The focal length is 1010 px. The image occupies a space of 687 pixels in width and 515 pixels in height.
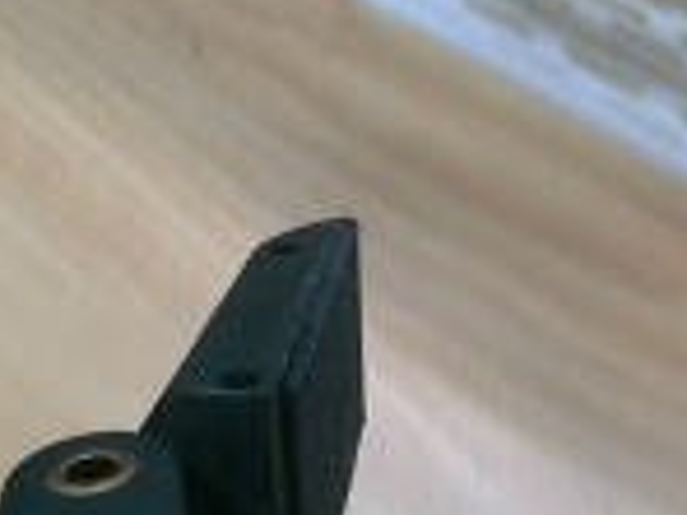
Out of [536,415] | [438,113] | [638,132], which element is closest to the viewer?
[536,415]

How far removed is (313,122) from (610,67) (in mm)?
71

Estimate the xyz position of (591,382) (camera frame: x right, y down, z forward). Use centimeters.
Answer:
(4.7, 2.4, 18.6)

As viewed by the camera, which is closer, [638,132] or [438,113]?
[638,132]

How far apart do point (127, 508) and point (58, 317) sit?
137 mm

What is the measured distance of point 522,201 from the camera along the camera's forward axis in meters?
0.219

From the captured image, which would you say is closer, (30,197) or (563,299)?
(563,299)

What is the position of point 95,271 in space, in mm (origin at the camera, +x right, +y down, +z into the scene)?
(-48, 3, 208)

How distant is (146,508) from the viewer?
0.221 ft

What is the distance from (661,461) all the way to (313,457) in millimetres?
113

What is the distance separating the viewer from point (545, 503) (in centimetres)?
16.9

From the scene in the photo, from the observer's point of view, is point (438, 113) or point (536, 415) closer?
point (536, 415)

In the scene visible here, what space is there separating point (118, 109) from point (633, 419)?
0.449 feet

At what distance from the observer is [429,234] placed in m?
0.213

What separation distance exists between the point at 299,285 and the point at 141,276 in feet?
0.387

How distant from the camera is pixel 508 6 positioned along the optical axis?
248 mm

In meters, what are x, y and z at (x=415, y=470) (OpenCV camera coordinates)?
(0.013, 0.037, 0.174)

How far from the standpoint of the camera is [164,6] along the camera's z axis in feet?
0.884

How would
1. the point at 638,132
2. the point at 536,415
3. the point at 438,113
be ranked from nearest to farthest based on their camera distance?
the point at 536,415 < the point at 638,132 < the point at 438,113

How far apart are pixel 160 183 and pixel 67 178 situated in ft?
0.064

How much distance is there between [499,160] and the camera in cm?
22.8

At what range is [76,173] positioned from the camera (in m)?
0.226

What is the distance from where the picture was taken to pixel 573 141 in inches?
8.88
